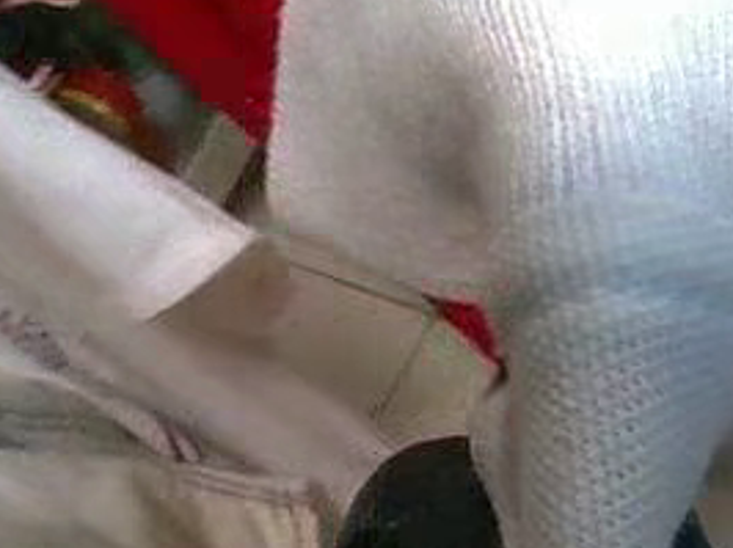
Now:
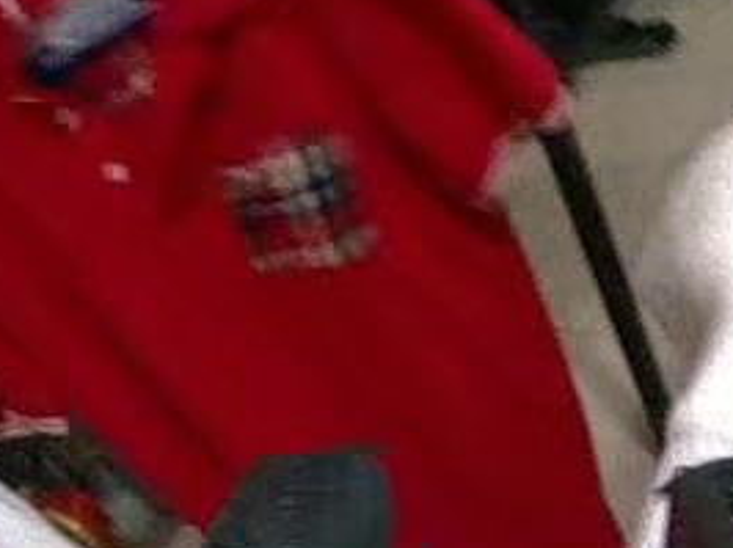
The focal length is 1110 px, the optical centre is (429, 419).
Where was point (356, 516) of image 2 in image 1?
on the gripper
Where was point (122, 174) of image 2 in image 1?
out of view
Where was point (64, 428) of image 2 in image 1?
out of view
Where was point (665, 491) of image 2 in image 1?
on the gripper
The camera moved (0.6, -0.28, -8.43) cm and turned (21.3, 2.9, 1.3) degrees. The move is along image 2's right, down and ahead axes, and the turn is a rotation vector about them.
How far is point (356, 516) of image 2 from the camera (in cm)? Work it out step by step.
Match in image 1: it moves with the camera, so can't triangulate
Depth by eye ≈ 8.7 cm
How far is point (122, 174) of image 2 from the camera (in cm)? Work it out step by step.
Match in image 1: out of view, so can't triangulate
Depth by eye ≈ 65.8 cm
